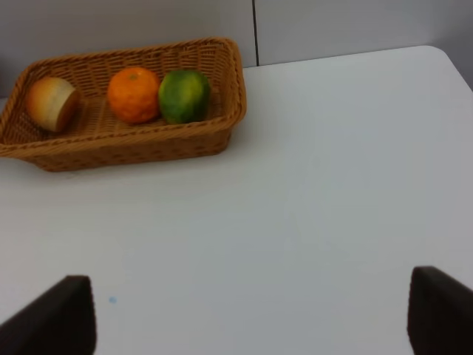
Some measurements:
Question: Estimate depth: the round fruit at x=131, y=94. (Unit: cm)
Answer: Roughly 57 centimetres.

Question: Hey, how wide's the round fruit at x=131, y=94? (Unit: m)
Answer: I'd say 0.06 metres.

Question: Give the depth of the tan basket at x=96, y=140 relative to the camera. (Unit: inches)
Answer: 20 inches, roughly.

